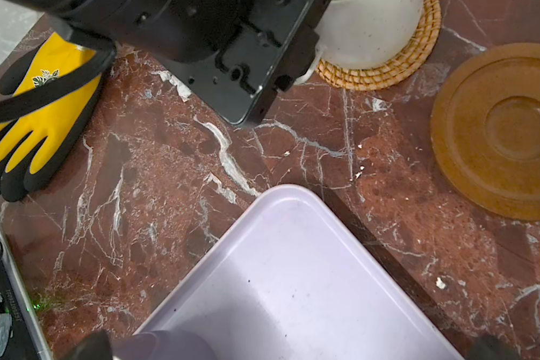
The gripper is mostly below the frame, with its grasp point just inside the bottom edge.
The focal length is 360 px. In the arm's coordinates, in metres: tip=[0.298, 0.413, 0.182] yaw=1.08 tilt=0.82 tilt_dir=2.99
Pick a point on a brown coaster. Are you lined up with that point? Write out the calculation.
Brown coaster: pixel (530, 130)
Going straight down, the gripper lands at: (370, 296)
Gap right in the image ~ 0.108 m
Gap up in the image ~ 0.096 m
Image right, in the arm's axes = (cos(yaw), sin(yaw)) = (cos(1.08), sin(1.08)) = (0.471, 0.882)
Image up, in the arm's axes = (-sin(yaw), cos(yaw)) = (-0.882, 0.471)
Move = gap right * image right + gap up * image up = 0.108 * (0.471, 0.882) + 0.096 * (-0.882, 0.471) = (-0.034, 0.140) m
Goal = tip + move = (0.298, 0.413) + (-0.034, 0.140) = (0.264, 0.553) m
Length of the move = sqrt((-0.034)**2 + 0.140**2) = 0.144 m
Lined up (within 0.02 m)? 0.144 >= 0.02, so no
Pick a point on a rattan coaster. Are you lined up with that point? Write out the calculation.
Rattan coaster: pixel (396, 63)
Going straight down, the gripper lands at: (370, 296)
Gap right in the image ~ 0.030 m
Gap up in the image ~ 0.154 m
Image right, in the arm's axes = (cos(yaw), sin(yaw)) = (cos(1.08), sin(1.08)) = (0.471, 0.882)
Image up, in the arm's axes = (-sin(yaw), cos(yaw)) = (-0.882, 0.471)
Move = gap right * image right + gap up * image up = 0.030 * (0.471, 0.882) + 0.154 * (-0.882, 0.471) = (-0.122, 0.099) m
Goal = tip + move = (0.298, 0.413) + (-0.122, 0.099) = (0.176, 0.512) m
Length of the move = sqrt((-0.122)**2 + 0.099**2) = 0.157 m
Lined up (within 0.02 m)? 0.157 >= 0.02, so no
